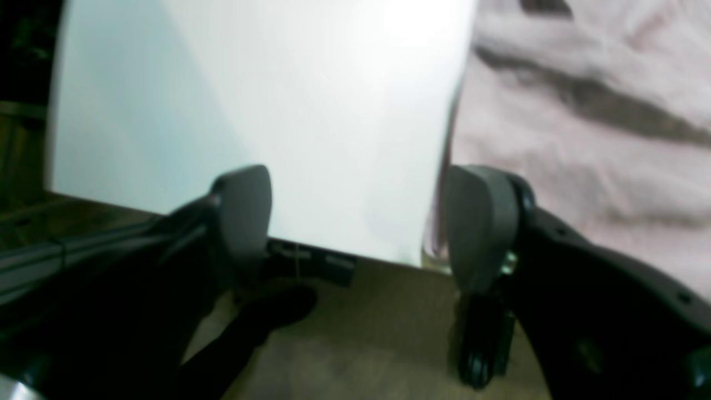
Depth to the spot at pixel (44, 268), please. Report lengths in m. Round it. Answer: 0.41
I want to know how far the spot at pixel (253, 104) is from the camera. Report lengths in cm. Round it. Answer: 19
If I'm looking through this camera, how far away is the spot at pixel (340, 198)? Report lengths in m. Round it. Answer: 0.20
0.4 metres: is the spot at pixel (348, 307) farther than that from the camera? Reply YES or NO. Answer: YES
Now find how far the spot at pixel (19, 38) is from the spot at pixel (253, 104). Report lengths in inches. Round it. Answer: 38
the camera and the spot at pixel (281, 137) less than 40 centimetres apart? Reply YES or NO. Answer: YES
